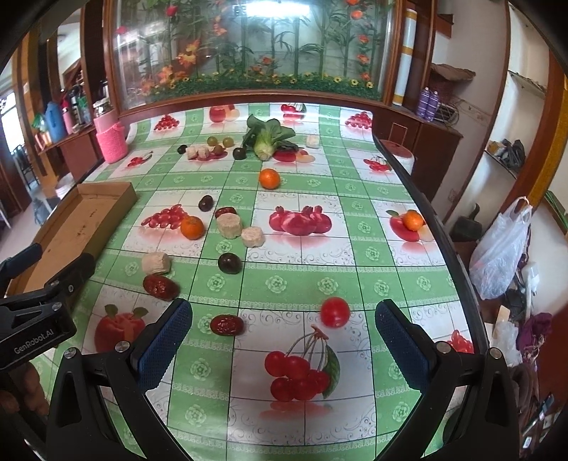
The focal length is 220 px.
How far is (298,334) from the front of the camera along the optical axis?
0.651 ft

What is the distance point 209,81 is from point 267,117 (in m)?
0.896

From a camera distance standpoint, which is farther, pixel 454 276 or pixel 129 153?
pixel 129 153

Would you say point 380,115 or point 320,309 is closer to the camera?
point 320,309

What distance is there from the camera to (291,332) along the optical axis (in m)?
0.200

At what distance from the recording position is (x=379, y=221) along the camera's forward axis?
31.5 cm

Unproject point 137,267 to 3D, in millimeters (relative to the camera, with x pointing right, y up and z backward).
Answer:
(-189, -41, -239)

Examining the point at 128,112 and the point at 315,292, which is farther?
the point at 128,112

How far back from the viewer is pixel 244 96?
40.28 inches

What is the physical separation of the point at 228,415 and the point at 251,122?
0.484 m

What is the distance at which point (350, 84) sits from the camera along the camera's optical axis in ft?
3.469

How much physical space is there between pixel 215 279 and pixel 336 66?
1.398 meters

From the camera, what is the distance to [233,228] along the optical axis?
0.880 ft

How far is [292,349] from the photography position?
18.7 cm

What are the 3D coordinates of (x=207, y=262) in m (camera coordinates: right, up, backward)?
(-0.090, -0.031, -0.253)

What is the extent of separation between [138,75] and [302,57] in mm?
1060

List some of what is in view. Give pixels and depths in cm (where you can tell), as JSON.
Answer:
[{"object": "red tomato", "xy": [334, 312], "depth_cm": 19.2}, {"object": "tray", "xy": [82, 220]}, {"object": "white plastic bag", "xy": [504, 248]}, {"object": "red date", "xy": [227, 325], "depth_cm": 18.5}, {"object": "green leafy vegetable", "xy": [266, 138], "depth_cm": 41.3}]

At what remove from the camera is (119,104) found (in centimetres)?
96.3
